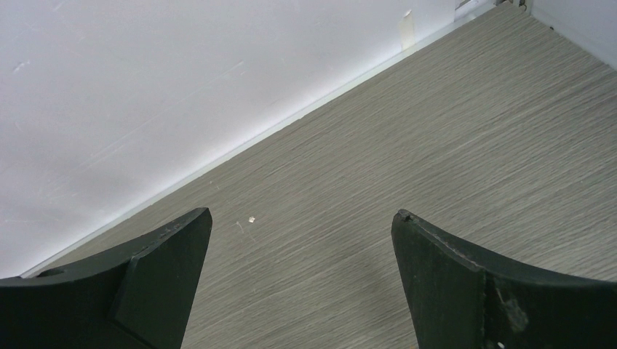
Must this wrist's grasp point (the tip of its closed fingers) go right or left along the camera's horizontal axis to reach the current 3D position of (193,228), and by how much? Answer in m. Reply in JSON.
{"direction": "left", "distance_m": 0.042}

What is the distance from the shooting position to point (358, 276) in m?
0.30

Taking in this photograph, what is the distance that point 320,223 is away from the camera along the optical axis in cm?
33.9

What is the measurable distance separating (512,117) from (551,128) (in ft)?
0.11

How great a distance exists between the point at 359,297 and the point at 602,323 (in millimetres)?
256

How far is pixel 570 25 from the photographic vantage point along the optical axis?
1.080ft

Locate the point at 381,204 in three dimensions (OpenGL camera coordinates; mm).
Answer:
(78, -27, -321)

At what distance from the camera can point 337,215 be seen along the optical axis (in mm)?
335

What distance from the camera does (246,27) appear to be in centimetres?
33.2

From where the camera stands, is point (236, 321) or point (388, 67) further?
point (388, 67)

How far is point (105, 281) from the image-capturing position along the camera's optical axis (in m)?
0.07

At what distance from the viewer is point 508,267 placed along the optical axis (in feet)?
0.25

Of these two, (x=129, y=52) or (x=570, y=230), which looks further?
(x=129, y=52)

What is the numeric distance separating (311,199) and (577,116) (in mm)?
265

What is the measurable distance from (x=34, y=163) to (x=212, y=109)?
8.84 inches

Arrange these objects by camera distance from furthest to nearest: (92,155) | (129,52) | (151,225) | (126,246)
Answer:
(151,225)
(92,155)
(129,52)
(126,246)

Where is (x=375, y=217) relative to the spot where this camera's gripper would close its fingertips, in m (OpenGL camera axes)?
(0.075, -0.021, -0.168)

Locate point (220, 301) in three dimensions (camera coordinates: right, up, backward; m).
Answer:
(-0.093, -0.135, -0.343)

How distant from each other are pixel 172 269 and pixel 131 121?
0.33 m

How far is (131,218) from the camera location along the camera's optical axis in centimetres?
46.1

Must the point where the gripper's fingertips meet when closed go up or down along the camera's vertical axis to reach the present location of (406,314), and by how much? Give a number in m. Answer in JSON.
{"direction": "down", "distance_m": 0.098}

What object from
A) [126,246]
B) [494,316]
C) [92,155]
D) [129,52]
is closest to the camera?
[494,316]

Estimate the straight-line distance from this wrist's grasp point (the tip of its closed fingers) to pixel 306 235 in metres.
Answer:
0.19

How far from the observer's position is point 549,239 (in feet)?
0.82

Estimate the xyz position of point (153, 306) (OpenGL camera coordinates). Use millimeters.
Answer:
(-46, -39, -95)

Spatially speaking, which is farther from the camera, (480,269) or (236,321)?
(236,321)

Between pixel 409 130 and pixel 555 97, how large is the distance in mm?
138
